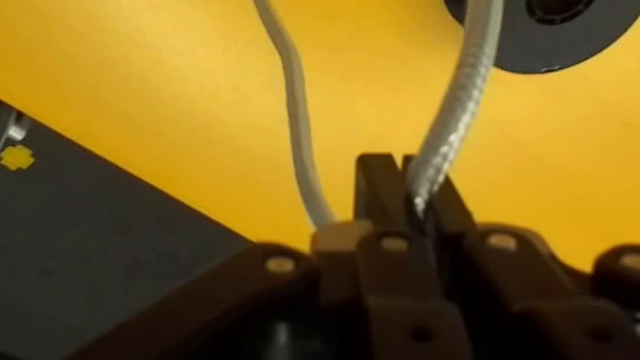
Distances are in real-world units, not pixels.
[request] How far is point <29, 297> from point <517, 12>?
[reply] Approx. 203.5 centimetres
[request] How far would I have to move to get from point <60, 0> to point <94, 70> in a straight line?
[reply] Approx. 9.1 centimetres
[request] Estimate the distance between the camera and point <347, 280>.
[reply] Approx. 12.8 centimetres
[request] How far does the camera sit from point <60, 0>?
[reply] Approx. 76.7 centimetres
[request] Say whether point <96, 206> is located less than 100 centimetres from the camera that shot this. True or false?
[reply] False
